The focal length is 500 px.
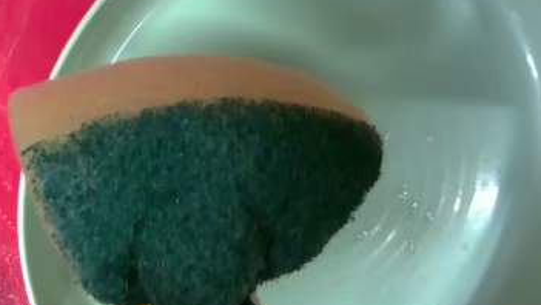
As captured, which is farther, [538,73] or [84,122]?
[538,73]

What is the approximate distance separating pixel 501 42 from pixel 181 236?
0.138 meters

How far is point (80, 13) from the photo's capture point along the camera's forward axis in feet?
0.419

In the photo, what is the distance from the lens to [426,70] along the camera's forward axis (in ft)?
0.546

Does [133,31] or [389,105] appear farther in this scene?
[389,105]

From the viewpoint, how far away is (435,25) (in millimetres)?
162

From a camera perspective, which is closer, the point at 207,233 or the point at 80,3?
the point at 207,233

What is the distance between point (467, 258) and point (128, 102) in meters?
0.162

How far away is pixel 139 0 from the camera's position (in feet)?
0.427

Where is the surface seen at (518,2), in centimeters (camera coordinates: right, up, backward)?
(7.6, 4.7, -16.3)

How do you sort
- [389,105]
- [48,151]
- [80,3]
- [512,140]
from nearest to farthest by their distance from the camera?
1. [48,151]
2. [80,3]
3. [389,105]
4. [512,140]

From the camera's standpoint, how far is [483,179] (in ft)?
0.625

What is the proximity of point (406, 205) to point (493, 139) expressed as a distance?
39mm

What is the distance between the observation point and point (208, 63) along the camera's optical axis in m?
0.086

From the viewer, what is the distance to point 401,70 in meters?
0.163

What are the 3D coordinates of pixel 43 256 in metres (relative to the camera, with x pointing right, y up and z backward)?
(-0.064, -0.030, -0.135)

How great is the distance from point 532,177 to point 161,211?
0.160 meters

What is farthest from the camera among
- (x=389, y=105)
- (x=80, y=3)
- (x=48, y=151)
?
(x=389, y=105)

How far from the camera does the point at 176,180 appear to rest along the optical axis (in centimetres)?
7.3

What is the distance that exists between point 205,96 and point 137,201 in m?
0.019

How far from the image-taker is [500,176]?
192 mm

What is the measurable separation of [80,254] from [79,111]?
0.071ft

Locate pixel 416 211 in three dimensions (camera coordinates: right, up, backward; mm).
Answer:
(51, -21, -185)
